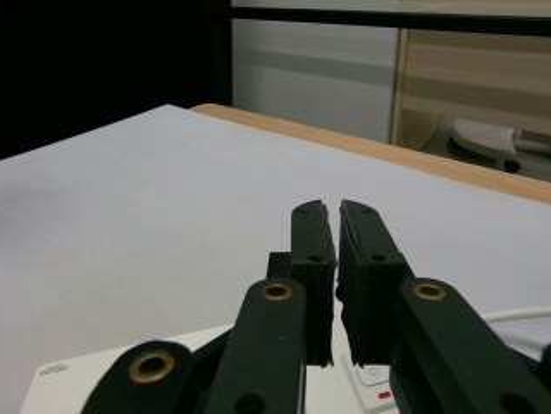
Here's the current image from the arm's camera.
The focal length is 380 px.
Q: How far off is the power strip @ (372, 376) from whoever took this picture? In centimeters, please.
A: 20.6 centimeters
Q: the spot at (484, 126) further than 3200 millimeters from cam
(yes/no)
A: no
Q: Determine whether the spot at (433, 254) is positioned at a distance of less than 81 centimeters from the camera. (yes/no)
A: yes
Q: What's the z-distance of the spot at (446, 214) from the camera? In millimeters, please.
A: 376 millimeters
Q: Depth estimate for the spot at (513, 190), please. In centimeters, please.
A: 43.2 centimeters
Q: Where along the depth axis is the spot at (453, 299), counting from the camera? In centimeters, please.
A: 6.6 centimeters
